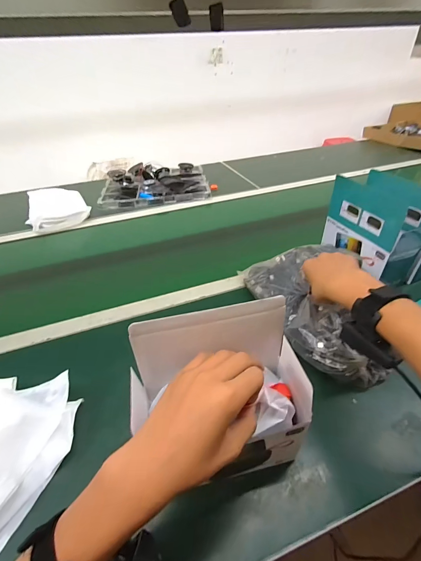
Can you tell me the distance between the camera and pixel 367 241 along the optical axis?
556 millimetres

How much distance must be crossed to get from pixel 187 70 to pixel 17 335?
2.51 m

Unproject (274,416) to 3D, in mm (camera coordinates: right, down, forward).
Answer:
(66, 143, 293)

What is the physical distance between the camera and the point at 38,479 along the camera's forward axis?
347 millimetres

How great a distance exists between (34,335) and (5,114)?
1.81 m

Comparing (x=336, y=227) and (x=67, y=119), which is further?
(x=67, y=119)

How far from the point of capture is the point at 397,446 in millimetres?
398

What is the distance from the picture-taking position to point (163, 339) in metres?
0.29

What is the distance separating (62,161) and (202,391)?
244.1 cm

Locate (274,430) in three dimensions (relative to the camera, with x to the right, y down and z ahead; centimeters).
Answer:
(6.5, 15.4, 28.7)

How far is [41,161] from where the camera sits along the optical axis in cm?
201.9

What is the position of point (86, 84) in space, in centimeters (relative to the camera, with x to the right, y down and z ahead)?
(-87.0, -138.3, 197.3)

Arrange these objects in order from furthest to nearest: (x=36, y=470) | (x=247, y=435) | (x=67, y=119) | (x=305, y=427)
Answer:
(x=67, y=119) > (x=36, y=470) > (x=305, y=427) > (x=247, y=435)

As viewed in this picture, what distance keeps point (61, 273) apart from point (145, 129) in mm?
2081

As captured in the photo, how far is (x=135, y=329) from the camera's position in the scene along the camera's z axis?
0.28 meters

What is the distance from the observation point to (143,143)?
2.55 meters

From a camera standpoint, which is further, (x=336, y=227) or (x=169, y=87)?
(x=169, y=87)

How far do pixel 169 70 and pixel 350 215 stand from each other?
2351 millimetres

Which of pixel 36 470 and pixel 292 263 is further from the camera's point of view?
pixel 292 263

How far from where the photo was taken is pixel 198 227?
41.16 inches

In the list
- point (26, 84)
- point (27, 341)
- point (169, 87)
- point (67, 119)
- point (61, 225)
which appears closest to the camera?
point (27, 341)

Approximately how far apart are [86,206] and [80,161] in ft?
5.36

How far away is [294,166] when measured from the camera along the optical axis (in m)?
1.44
